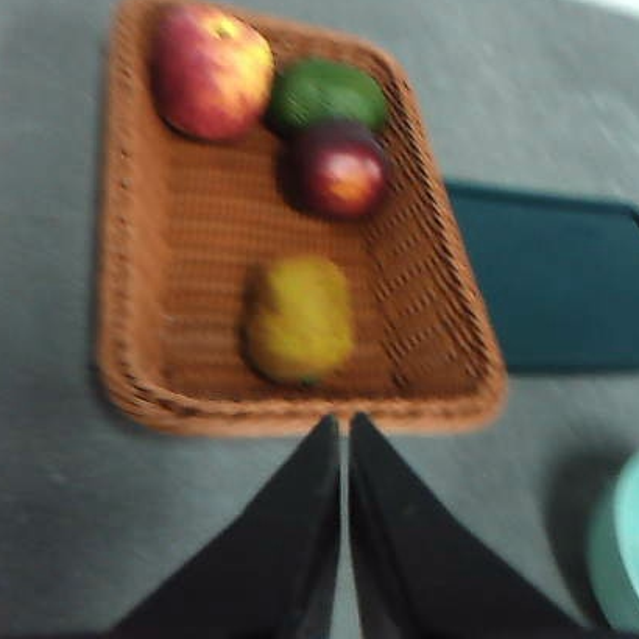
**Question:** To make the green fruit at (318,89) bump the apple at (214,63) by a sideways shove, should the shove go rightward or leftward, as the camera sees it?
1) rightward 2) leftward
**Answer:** 2)

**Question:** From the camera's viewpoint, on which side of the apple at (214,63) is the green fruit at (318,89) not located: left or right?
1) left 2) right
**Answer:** 1)

